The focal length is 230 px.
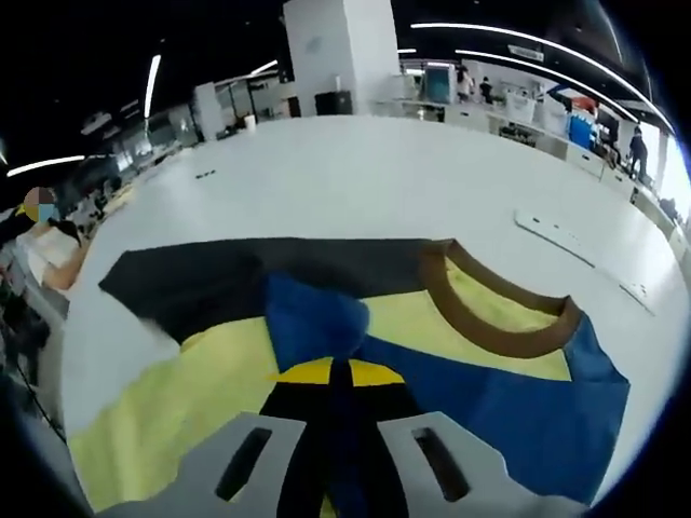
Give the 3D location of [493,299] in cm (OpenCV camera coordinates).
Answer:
(11.1, 2.8, 13.7)

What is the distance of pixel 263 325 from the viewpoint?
0.479 feet

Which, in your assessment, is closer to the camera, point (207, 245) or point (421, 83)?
point (207, 245)

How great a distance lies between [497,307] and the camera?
0.132 meters

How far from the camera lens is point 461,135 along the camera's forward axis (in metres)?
0.513

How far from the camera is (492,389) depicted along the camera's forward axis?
0.306ft

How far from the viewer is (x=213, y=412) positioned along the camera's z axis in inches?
3.90

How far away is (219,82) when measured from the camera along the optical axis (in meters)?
4.257

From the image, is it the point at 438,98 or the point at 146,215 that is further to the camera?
the point at 438,98

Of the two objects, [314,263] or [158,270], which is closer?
[314,263]

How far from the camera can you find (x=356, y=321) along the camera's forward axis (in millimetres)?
139

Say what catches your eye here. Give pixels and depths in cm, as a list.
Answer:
- yellow-and-blue T-shirt (432, 335): 12.9 cm
- black template (205, 283): 18.5 cm

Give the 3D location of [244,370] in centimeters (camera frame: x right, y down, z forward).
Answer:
(-5.9, 6.8, 12.1)

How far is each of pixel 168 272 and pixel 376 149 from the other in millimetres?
420

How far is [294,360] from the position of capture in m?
0.125

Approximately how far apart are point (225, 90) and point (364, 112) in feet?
17.116

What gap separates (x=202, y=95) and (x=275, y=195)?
6.967 metres

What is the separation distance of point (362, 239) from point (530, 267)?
163mm
